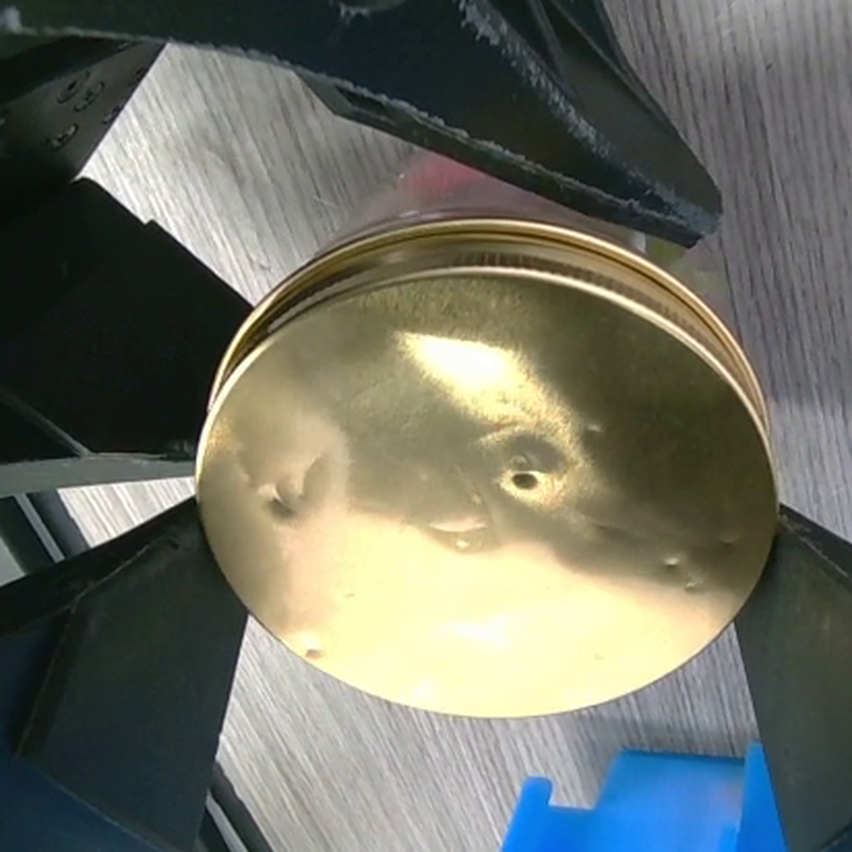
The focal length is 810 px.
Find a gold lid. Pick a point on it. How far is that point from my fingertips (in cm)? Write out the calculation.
Where the fingertips would meet: at (492, 504), depth ≈ 14.9 cm
Gold lid: at (489, 478), depth ≈ 10.9 cm
Forward = object depth - fingertip depth = 10.9 - 14.9 = -4.0 cm
Right of the fingertips ≈ 0.0 cm
Down from the fingertips ≈ -0.8 cm
Total distance = √(forward² + right² + down²) = √((-4.0)² + 0.0² + (-0.8)²) = 4.1 cm
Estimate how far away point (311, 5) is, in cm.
6.3
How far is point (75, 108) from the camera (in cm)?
12.1
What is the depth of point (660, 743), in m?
0.232
